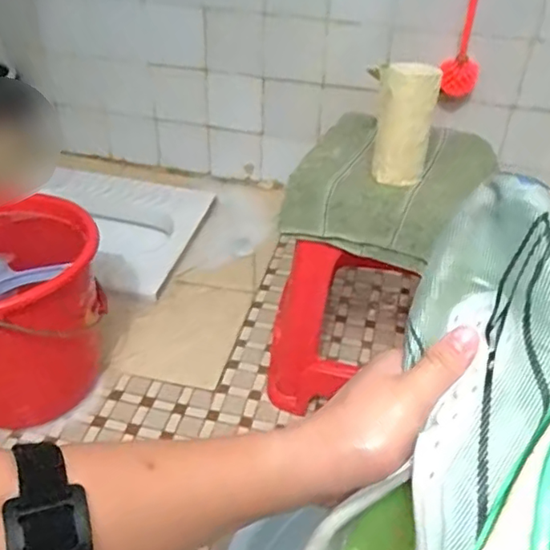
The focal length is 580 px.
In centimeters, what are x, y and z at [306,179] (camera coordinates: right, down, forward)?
(4.5, -13.5, 82.2)

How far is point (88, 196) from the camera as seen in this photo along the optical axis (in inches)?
58.04

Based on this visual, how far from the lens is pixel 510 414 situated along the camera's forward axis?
12.20 inches

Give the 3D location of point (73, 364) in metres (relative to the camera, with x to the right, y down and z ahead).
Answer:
(-0.353, 0.156, 1.010)

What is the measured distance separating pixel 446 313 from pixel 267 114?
1178 millimetres

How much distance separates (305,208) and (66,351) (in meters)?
0.476

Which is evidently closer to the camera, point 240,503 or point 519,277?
point 240,503

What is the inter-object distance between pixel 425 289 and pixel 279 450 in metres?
0.135

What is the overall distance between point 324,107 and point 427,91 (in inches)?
27.83

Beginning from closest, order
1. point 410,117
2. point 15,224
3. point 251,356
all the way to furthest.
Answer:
point 410,117 → point 15,224 → point 251,356

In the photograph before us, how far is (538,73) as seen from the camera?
127.6 cm

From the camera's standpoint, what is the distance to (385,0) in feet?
4.036

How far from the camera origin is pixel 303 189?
822 millimetres

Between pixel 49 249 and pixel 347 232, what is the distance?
0.599 metres

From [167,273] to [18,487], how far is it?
41.46 inches

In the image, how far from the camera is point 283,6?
50.38 inches

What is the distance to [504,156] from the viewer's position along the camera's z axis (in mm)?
1395

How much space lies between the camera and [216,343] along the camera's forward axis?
1.147m

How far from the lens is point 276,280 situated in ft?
4.327

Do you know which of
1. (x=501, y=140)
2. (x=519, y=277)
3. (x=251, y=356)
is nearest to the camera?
(x=519, y=277)

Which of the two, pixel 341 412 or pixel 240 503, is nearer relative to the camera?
pixel 240 503

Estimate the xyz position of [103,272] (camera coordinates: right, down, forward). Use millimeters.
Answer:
(-372, -4, 1254)

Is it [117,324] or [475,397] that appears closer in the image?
[475,397]
